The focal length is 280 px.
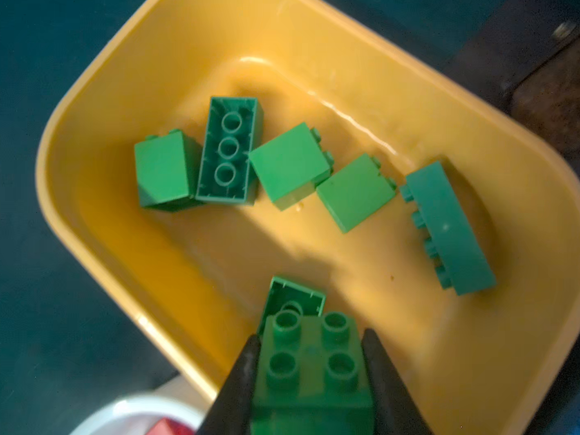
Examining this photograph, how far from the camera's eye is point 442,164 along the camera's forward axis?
0.521 ft

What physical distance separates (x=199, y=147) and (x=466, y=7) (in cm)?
21.4

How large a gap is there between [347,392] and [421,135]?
132mm

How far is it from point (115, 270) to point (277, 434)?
102 mm

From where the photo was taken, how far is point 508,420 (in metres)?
0.104

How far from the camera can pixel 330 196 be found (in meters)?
0.168

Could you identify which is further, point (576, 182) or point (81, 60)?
point (81, 60)

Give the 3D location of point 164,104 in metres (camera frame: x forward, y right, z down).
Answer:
(0.182, -0.083, -0.071)

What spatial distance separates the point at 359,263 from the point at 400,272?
0.99 inches

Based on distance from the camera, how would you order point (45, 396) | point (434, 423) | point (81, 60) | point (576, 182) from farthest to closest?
point (81, 60) → point (45, 396) → point (434, 423) → point (576, 182)

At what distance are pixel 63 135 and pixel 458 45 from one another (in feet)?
0.824

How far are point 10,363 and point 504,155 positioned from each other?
0.323 m

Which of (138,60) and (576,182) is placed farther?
(138,60)

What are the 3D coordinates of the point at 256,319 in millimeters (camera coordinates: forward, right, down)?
(178, -20, 58)

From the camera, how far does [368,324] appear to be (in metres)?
0.170

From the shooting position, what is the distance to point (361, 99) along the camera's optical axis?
164 mm

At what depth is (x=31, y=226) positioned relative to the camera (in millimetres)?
218

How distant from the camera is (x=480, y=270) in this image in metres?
0.133

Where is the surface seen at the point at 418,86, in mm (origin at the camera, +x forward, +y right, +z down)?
(124, 62, -59)

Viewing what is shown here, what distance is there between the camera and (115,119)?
0.162m

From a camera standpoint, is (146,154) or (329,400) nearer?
(329,400)

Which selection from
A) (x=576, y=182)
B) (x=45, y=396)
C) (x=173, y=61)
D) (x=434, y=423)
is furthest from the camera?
(x=45, y=396)

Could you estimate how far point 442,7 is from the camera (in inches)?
7.25
